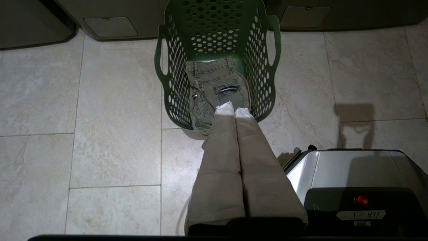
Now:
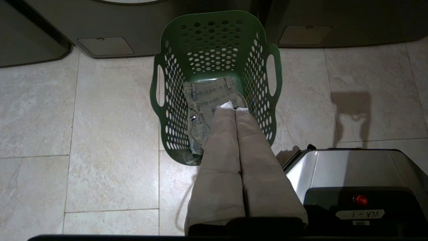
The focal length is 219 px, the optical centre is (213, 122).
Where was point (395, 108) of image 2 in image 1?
[393, 90]
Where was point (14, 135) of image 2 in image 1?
[21, 114]
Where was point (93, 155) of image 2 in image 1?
[97, 134]
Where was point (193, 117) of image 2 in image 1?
[195, 96]
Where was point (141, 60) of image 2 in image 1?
[144, 42]
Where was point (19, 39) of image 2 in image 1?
[27, 18]
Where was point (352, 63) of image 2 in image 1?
[351, 46]
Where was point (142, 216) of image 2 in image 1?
[145, 192]
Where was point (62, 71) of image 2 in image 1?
[67, 52]
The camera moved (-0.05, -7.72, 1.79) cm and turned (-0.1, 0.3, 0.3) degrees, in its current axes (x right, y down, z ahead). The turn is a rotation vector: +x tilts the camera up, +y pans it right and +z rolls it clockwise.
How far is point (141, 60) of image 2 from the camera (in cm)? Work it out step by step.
In image 1: (144, 42)
Lens distortion: small
With the camera's turn undone = (144, 42) rotated by (0.1, -0.3, -0.3) degrees = (142, 42)
Shift in y = 42 − 60 = -18 px
Pixels from centre = 42 − 122 = -80 px
Depth = (focal length × move down − pixels from centre × move ahead) ÷ shift = (219 × (-7.72) − (-80) × 1.79) ÷ (-18) = (-1690.68 − (-143.2)) ÷ (-18) = -1547.48 ÷ (-18) = 86.0 cm
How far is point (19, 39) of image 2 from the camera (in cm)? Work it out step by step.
In image 1: (27, 18)
Lens distortion: small
With the camera's turn undone = (27, 18) rotated by (0.1, -0.3, -0.3) degrees = (24, 18)
Shift in y = 18 − 39 = -21 px
Pixels from centre = 18 − 122 = -104 px
Depth = (focal length × move down − pixels from centre × move ahead) ÷ shift = (219 × (-7.72) − (-104) × 1.79) ÷ (-21) = (-1690.68 − (-186.16)) ÷ (-21) = -1504.52 ÷ (-21) = 71.6 cm
